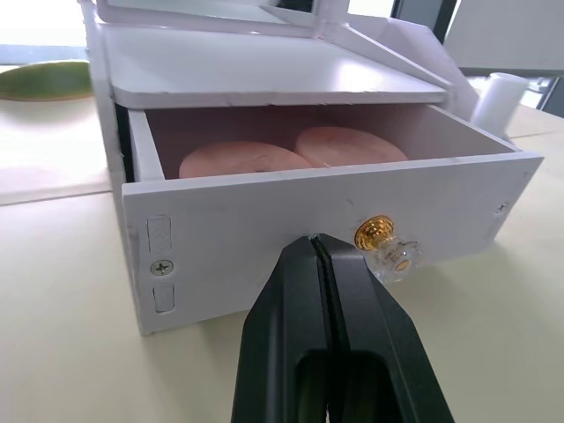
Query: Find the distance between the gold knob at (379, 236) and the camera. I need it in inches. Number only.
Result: 4.6
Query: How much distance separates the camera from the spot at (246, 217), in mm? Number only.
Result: 92
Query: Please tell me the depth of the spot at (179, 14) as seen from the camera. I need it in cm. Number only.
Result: 21.6
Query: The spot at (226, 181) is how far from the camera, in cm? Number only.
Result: 8.6
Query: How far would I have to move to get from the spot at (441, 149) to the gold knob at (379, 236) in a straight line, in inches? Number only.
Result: 2.9
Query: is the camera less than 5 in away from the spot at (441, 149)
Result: No
